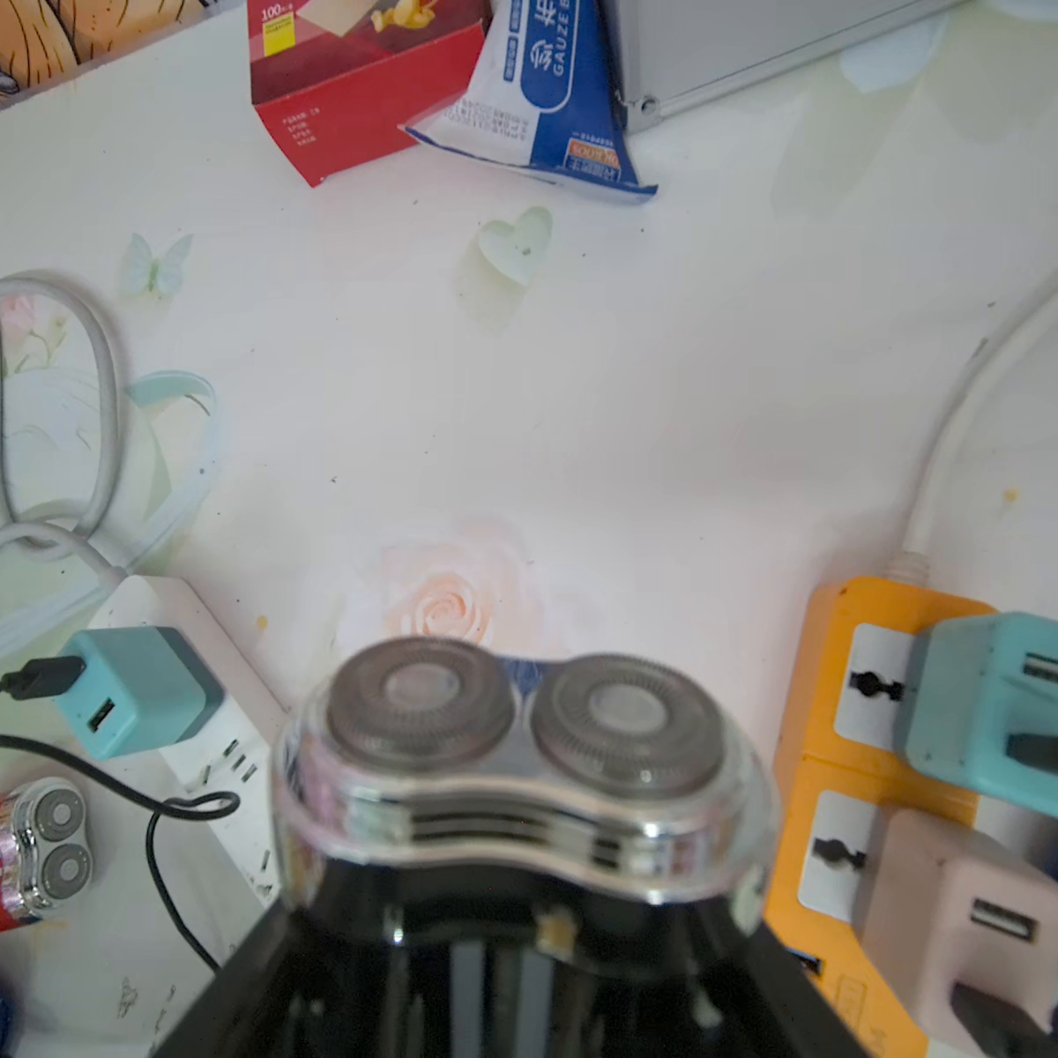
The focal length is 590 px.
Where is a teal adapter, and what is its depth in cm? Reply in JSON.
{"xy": [1007, 674], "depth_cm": 13.7}
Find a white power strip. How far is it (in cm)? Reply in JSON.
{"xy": [219, 758], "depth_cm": 24.4}
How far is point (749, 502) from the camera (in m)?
0.230
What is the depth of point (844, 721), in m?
0.185
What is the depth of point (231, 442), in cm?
29.1
